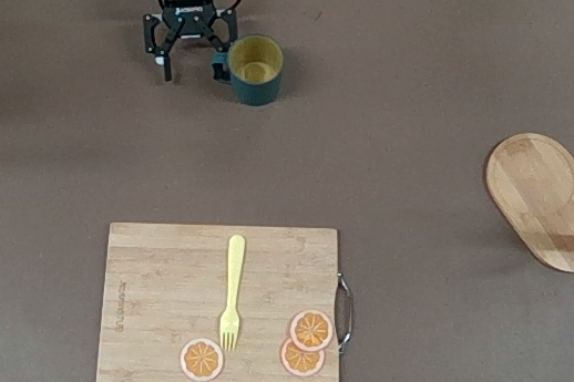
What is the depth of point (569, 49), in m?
1.16
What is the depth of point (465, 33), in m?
1.18
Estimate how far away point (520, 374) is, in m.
0.99
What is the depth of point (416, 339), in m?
1.01
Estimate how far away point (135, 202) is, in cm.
109.1
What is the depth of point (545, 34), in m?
1.18
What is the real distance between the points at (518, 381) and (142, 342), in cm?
51.3
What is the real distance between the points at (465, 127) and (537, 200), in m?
0.15
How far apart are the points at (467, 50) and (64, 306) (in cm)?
73.1
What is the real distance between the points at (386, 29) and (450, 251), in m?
0.37
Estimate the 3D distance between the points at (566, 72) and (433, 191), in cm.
30.1
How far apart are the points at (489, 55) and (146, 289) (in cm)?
64.3
